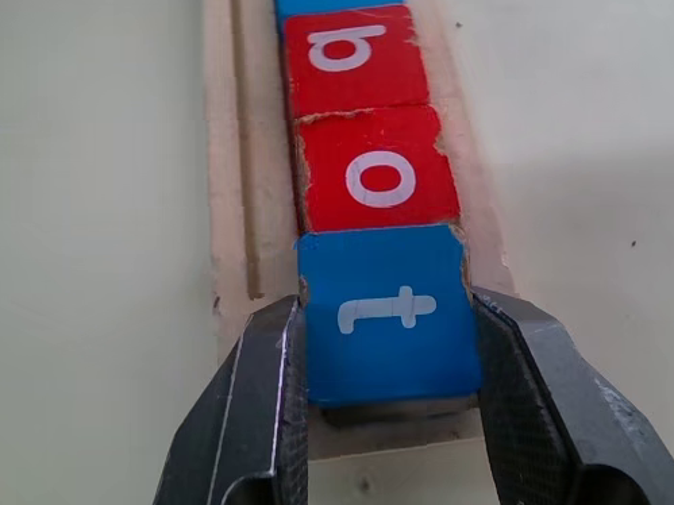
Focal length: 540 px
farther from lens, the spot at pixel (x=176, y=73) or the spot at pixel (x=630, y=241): spot at pixel (x=176, y=73)
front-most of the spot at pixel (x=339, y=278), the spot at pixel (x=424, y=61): spot at pixel (x=339, y=278)
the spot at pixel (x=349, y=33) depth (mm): 125
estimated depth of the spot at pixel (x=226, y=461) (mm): 58
